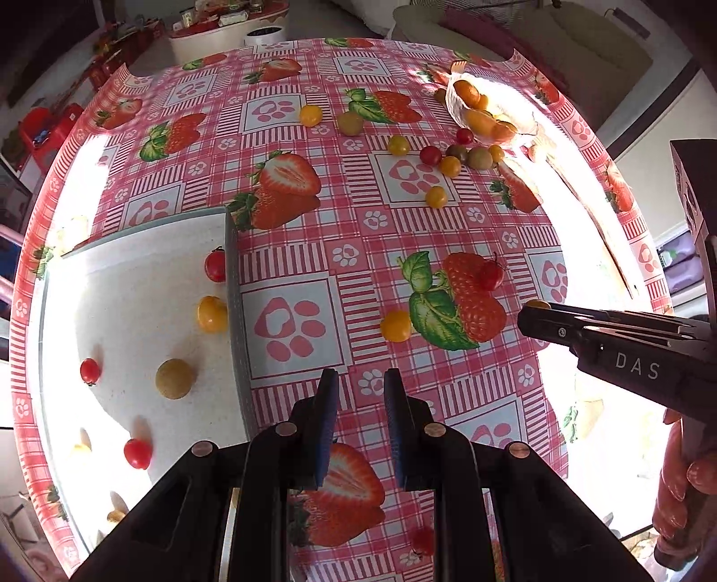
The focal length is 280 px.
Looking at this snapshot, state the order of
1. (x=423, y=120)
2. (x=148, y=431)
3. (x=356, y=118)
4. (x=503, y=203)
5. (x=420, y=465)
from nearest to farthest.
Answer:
(x=420, y=465), (x=148, y=431), (x=356, y=118), (x=503, y=203), (x=423, y=120)

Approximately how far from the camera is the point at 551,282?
0.731ft

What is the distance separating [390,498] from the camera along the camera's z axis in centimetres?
15.6

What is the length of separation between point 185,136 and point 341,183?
19.7 centimetres

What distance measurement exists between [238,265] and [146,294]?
0.082 meters

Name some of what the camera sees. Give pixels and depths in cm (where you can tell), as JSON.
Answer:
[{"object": "red tomato", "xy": [422, 541]}, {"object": "grey tray", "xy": [233, 287], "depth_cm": 16.1}, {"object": "yellow tomato", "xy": [395, 326], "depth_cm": 17.9}]

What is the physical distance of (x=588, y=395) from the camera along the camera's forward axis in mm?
196

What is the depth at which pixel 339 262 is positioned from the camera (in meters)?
0.198

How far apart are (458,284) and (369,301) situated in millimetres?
73

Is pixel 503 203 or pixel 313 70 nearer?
pixel 503 203

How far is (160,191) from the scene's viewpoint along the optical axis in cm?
19.6

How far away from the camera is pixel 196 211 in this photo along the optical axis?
158 mm

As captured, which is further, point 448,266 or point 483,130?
point 483,130

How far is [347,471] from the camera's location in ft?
0.522

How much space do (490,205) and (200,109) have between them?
351mm

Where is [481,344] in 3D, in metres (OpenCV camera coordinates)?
(0.091, 0.030, 0.195)

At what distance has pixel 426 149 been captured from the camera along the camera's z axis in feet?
0.742

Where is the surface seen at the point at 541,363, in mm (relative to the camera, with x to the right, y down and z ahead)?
(155, 50, 198)
